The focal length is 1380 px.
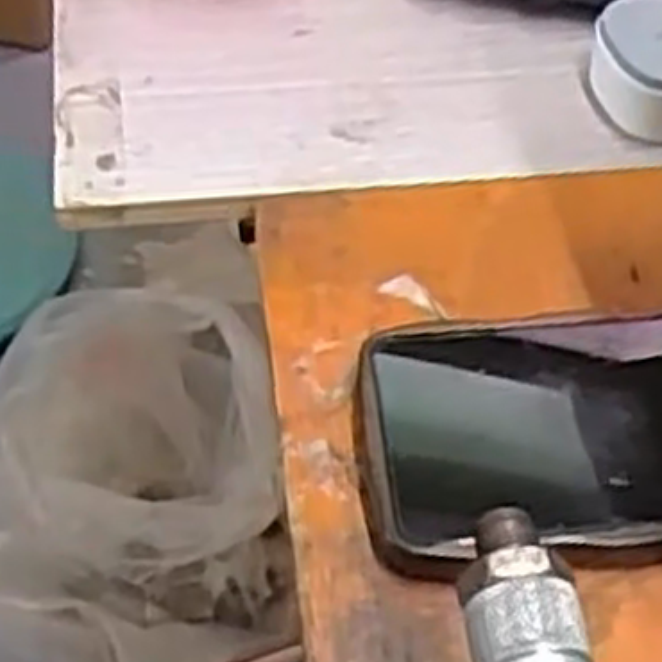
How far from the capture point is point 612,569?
358 mm

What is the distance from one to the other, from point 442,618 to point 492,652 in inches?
3.30

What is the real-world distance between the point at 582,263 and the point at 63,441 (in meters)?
0.76

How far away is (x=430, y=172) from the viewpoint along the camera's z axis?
1.524ft

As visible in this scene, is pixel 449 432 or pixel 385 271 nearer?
pixel 449 432

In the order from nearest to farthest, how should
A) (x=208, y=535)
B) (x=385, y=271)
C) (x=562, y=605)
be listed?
(x=562, y=605) < (x=385, y=271) < (x=208, y=535)

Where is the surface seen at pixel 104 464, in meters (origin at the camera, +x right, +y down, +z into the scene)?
(-0.186, 0.110, 1.141)

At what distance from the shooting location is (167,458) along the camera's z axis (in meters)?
1.14

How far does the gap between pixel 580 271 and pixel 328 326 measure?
0.08m

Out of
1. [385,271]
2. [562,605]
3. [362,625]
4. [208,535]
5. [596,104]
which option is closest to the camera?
[562,605]

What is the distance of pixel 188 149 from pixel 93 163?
0.105ft

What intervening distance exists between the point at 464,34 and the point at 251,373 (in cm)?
57.3

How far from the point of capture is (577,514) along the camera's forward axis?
14.09 inches

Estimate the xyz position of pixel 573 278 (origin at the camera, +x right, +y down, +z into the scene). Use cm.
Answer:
(7.6, -1.6, 42.7)

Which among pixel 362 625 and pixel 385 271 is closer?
pixel 362 625

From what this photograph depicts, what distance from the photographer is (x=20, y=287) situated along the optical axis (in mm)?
1527

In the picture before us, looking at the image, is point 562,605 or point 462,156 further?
point 462,156

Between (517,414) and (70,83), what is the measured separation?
21.4 centimetres

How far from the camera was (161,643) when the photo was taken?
3.549 feet

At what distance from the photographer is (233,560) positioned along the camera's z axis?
114.8cm

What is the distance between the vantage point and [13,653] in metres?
1.08

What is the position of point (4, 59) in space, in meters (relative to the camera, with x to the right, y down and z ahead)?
(-0.378, -0.314, 1.609)

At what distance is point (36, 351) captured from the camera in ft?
3.30
